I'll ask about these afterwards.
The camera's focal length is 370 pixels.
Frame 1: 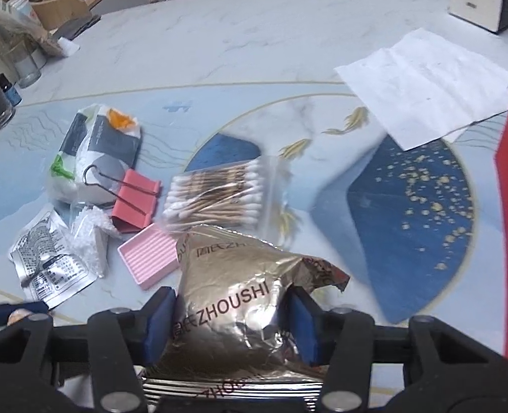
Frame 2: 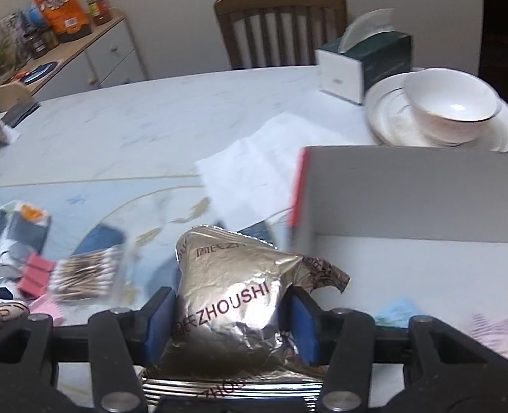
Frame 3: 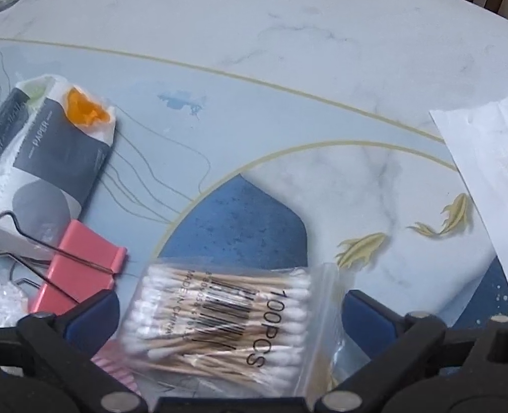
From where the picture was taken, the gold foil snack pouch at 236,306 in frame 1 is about 129 mm away.
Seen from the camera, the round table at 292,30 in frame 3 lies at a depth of 307 mm.
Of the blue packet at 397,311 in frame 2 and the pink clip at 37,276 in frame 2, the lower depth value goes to the blue packet.
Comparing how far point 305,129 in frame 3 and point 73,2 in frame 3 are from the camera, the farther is point 73,2 in frame 3.
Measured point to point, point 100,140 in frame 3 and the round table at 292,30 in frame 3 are 197 mm apart.
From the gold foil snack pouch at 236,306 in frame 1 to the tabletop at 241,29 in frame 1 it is 467 mm.
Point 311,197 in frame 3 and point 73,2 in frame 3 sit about 372 mm from each other.
